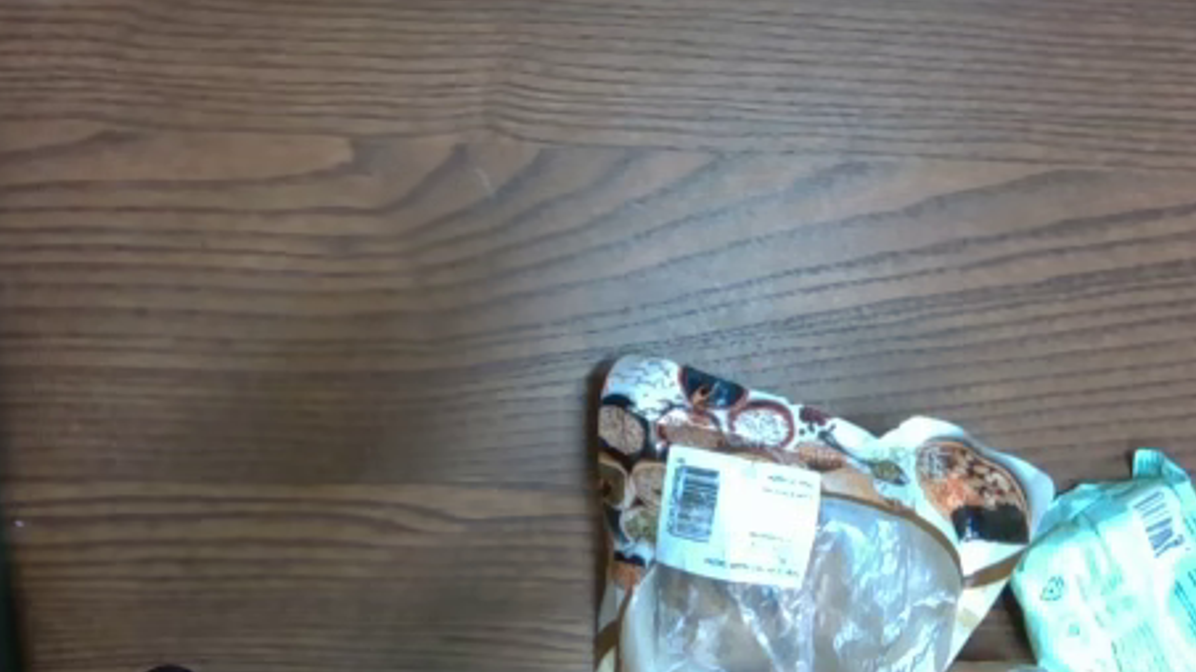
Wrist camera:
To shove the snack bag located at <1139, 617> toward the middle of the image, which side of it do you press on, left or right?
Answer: right
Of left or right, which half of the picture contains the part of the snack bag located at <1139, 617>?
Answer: right
